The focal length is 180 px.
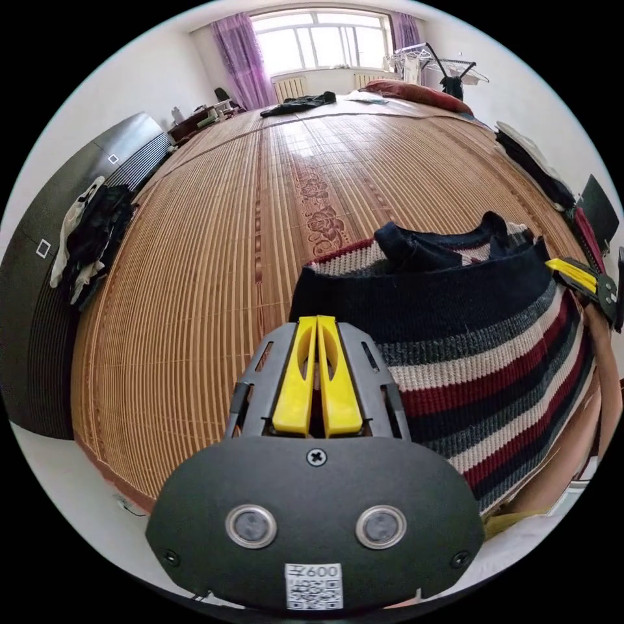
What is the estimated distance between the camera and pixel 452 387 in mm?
158

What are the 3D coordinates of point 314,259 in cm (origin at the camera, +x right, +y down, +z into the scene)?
(0.2, -8.9, 27.0)

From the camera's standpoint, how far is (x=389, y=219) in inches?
10.89

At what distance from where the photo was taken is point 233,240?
0.315m

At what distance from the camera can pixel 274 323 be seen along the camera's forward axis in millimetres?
244

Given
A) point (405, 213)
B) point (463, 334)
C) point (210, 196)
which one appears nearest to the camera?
point (463, 334)

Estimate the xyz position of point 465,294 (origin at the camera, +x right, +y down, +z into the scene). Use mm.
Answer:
(193, -29, 186)

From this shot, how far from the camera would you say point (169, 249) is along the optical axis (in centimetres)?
35.6

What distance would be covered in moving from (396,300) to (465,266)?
0.125m

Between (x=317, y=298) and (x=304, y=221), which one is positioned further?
(x=304, y=221)

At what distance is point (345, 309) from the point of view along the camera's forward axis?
0.697 feet

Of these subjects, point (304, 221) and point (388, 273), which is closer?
point (388, 273)

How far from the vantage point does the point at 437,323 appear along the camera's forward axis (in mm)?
186

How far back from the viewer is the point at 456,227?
0.823 ft

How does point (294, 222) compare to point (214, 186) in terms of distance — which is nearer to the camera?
point (294, 222)

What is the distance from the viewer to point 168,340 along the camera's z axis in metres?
0.267

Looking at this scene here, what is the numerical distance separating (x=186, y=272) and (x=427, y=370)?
0.431m

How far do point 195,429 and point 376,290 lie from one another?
322 mm

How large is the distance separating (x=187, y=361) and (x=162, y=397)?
0.091 meters

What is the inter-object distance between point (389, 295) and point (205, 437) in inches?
12.53

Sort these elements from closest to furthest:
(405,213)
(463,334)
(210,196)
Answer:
1. (463,334)
2. (405,213)
3. (210,196)

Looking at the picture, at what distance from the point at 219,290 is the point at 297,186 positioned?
0.922 feet

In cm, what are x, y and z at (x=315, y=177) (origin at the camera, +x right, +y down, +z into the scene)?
(0.4, -31.8, 34.7)
